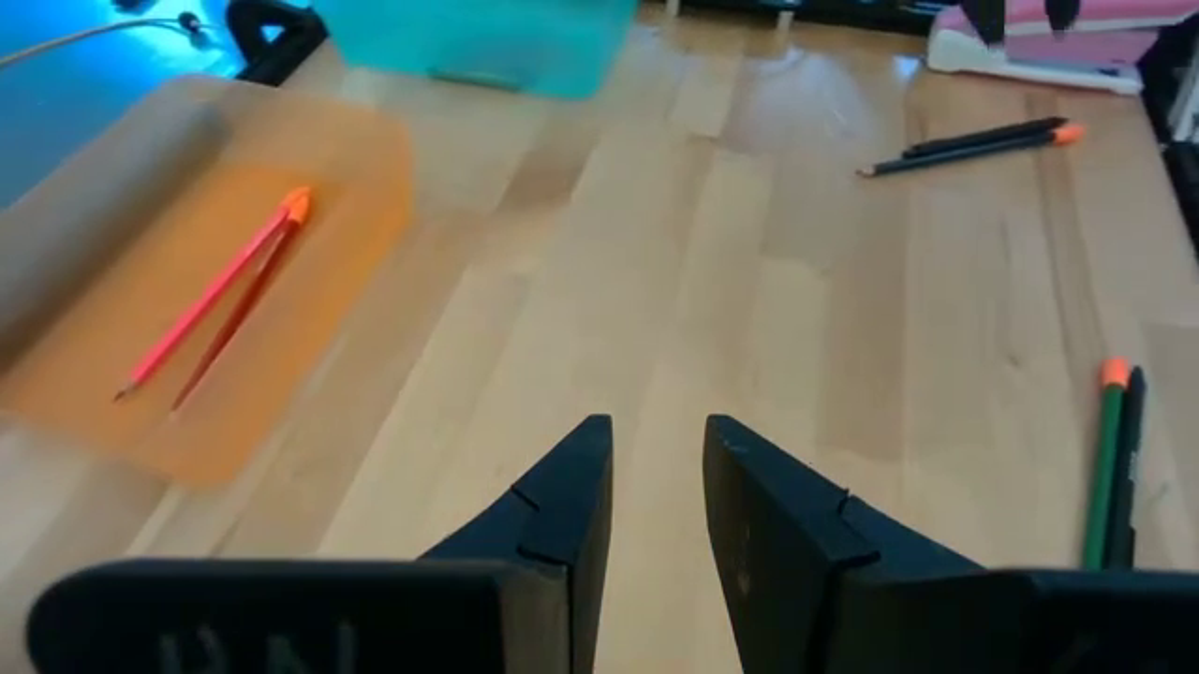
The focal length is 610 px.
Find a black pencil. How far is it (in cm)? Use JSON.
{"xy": [1121, 534], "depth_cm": 29.7}
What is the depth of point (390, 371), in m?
0.363
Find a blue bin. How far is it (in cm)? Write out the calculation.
Position in the image: (521, 45)
Endpoints: (340, 49), (617, 49)
Size in pixels = 617 - 340 = 277 px
Physical size ~ 24.5 cm
Distance from the camera = focal length * physical size / size in pixels = 610 * 24.5 / 277 = 54.0 cm
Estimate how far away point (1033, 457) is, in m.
0.325
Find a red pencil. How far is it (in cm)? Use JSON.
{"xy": [285, 216], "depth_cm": 42.8}
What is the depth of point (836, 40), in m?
0.556
